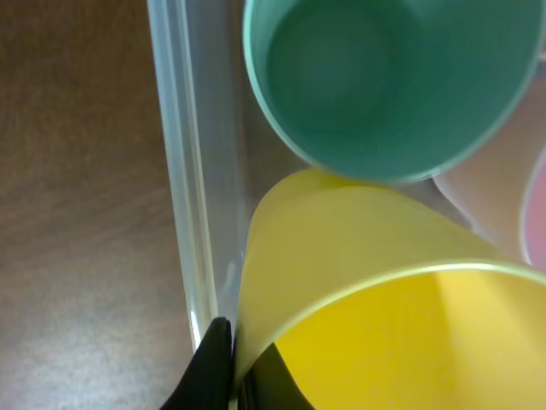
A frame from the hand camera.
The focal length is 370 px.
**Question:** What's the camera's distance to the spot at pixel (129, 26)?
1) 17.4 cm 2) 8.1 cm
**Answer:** 1

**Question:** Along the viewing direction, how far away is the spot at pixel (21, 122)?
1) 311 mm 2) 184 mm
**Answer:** 2

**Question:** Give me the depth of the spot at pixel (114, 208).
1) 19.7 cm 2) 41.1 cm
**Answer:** 1

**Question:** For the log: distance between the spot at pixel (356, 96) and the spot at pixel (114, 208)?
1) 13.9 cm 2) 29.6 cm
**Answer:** 1

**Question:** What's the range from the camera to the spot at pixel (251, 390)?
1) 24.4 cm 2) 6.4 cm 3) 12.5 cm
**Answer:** 2

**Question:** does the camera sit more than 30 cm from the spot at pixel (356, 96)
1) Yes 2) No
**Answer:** 2

